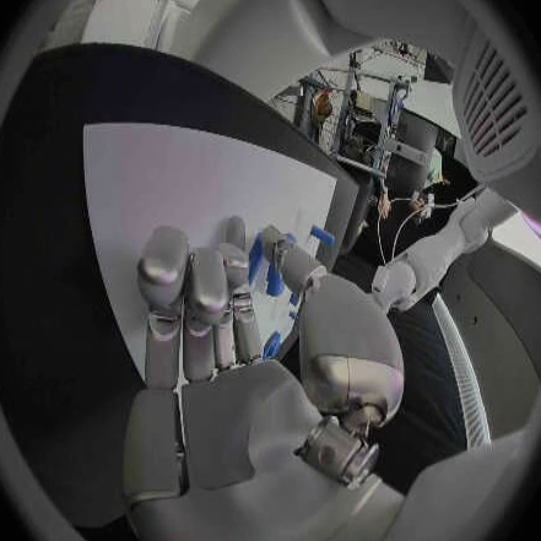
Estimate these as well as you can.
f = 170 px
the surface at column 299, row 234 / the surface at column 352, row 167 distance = 125.3 cm
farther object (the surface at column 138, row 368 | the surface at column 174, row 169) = the surface at column 138, row 368
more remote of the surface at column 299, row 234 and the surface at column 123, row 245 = the surface at column 299, row 234
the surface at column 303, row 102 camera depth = 105.7 cm
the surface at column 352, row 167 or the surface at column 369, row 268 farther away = the surface at column 369, row 268
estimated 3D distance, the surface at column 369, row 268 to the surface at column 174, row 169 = 298.7 cm
